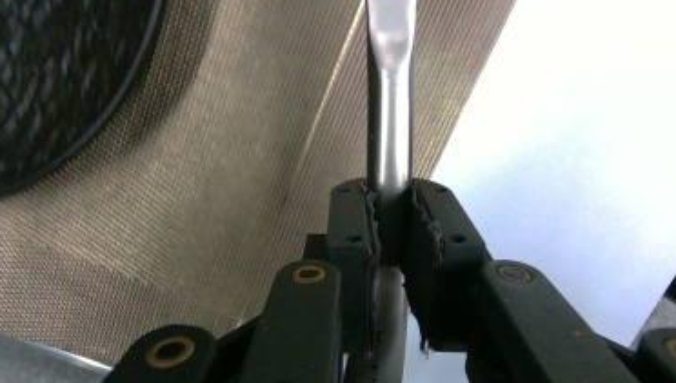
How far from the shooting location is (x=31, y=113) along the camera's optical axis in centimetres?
14.3

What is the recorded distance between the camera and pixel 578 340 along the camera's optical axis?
55 millimetres

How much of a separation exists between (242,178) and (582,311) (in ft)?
0.550

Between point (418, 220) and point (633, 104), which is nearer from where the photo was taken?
point (418, 220)

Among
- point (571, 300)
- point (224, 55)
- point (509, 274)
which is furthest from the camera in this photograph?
point (571, 300)

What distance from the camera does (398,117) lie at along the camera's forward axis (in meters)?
0.086

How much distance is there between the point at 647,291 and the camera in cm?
17.9

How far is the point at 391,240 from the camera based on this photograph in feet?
0.302

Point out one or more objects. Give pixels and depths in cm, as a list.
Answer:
- knife [387,118]: 8.7 cm

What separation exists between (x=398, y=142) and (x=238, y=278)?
112mm

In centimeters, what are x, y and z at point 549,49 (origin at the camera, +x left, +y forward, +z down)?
(-8.3, 15.2, -5.6)

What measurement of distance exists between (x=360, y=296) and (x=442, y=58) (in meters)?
0.111

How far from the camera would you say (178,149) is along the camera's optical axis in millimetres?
158

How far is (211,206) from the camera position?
16.4 centimetres

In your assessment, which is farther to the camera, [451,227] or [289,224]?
[289,224]

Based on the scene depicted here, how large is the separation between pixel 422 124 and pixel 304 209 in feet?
0.195

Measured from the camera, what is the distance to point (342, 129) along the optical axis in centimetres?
15.8

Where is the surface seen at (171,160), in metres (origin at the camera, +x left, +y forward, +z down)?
(0.066, 0.159, -0.012)
